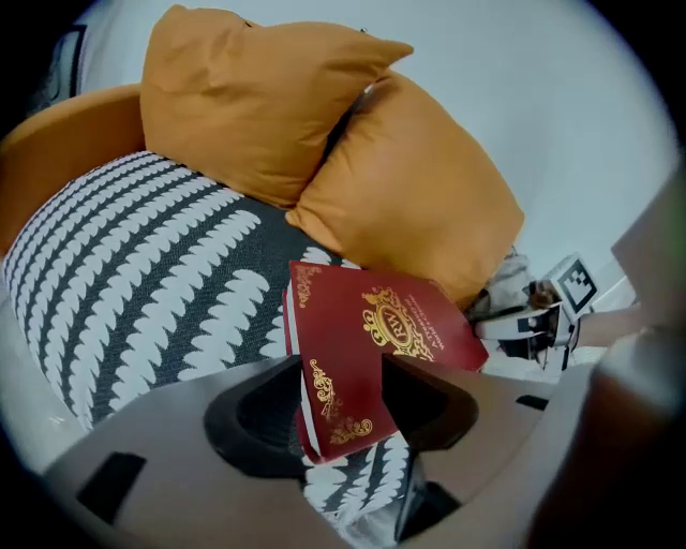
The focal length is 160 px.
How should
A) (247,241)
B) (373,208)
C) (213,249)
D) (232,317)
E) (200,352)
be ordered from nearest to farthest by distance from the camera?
(200,352)
(232,317)
(213,249)
(247,241)
(373,208)

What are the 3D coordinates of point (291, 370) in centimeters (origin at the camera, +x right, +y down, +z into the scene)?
(-2.6, 4.7, 7.4)

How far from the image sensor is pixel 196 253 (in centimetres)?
15.9

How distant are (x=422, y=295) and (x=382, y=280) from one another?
0.062 m

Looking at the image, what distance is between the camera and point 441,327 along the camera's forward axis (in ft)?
0.551

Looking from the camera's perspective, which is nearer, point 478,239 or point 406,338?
point 406,338

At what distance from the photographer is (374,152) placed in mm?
209

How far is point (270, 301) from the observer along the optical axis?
0.597 ft

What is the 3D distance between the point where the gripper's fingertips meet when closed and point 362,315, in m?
0.044

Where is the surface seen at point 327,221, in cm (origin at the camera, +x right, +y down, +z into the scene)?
(-2.4, -9.7, 26.8)

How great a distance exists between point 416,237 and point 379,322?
195 mm

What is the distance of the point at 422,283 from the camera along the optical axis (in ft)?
0.698

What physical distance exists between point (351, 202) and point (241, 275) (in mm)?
193

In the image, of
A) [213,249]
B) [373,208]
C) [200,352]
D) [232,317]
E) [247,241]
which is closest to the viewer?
[200,352]

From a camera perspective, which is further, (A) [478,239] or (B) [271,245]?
(A) [478,239]

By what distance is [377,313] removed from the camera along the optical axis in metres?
0.153

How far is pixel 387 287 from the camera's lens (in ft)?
0.556

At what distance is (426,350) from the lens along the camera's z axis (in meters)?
0.135

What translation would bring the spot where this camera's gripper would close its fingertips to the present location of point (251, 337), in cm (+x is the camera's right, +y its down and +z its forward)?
(-10.2, 0.8, 4.0)

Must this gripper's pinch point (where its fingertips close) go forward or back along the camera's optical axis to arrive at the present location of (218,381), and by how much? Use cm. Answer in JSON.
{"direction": "back", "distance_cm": 6.2}

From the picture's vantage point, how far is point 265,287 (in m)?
0.187

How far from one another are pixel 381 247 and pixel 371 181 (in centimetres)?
11.2

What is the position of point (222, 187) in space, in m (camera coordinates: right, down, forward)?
(-0.226, -0.173, 0.243)

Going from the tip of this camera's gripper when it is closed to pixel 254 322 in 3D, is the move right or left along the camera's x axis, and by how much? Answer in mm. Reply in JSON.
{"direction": "left", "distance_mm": 102}

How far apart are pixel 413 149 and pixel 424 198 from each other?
0.082 meters

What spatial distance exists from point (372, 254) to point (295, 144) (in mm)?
219
